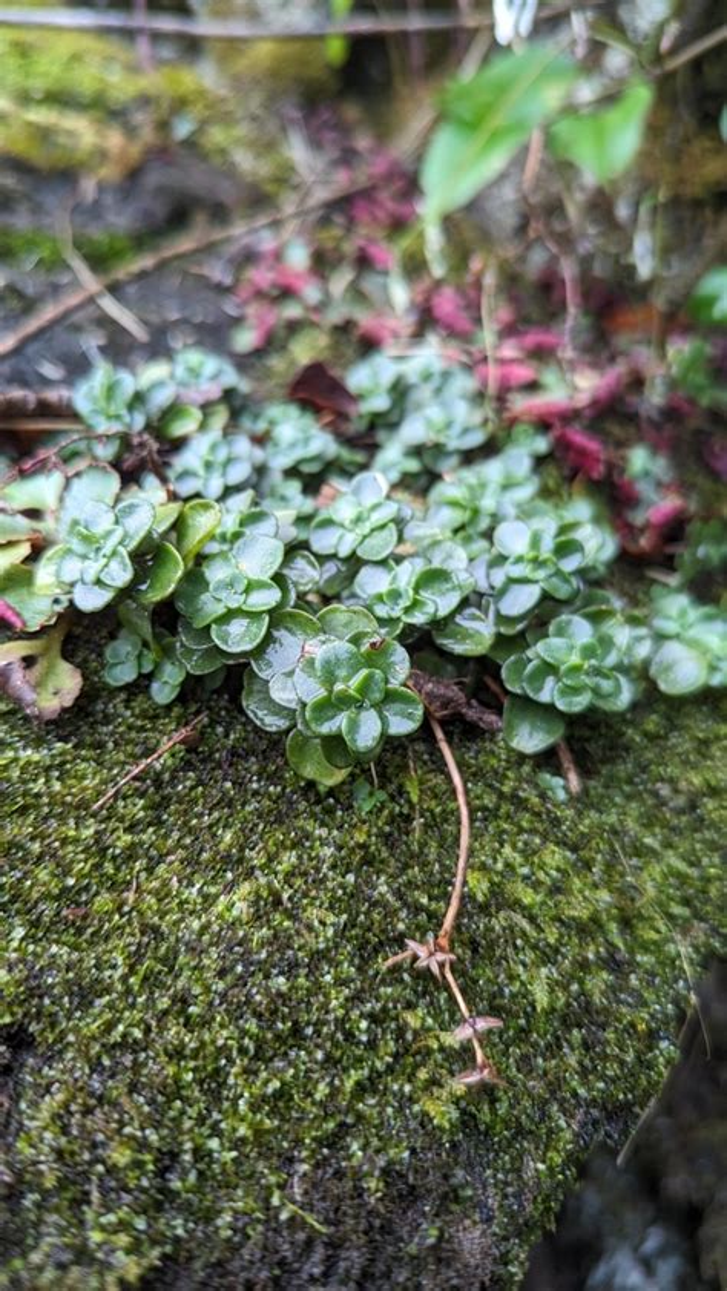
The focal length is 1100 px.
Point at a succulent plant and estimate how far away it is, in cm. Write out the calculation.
Pixel: (356, 695)
Opposite edges: (315, 644), (388, 735)
Span in pixels = sqrt((388 - 315)**2 + (735 - 644)**2) = 117 px
Actual span ~ 1.7 cm
Depth = focal length * actual span / span in pixels = 1100 * 1.7 / 117 = 16.0 cm
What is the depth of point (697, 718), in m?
0.193
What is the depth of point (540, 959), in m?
0.158
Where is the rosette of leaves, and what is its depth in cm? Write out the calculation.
Pixel: (330, 689)
Opposite edges: (272, 621), (381, 747)
Span in pixels = sqrt((381 - 272)**2 + (747 - 621)**2) = 167 px
Actual span ~ 2.4 cm
Depth = focal length * actual span / span in pixels = 1100 * 2.4 / 167 = 15.8 cm
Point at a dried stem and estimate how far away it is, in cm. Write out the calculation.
Pixel: (463, 834)
Opposite edges: (433, 715), (448, 948)
Span in pixels = sqrt((448 - 433)**2 + (948 - 715)**2) = 233 px
Actual span ~ 3.3 cm
Depth = focal length * actual span / span in pixels = 1100 * 3.3 / 233 = 15.6 cm
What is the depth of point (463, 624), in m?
0.176
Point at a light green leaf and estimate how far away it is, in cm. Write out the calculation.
Pixel: (491, 123)
Opposite edges: (425, 216), (554, 48)
Span in pixels = sqrt((554 - 425)**2 + (216 - 48)**2) = 212 px
Actual span ~ 3.7 cm
Depth = focal length * actual span / span in pixels = 1100 * 3.7 / 212 = 19.2 cm
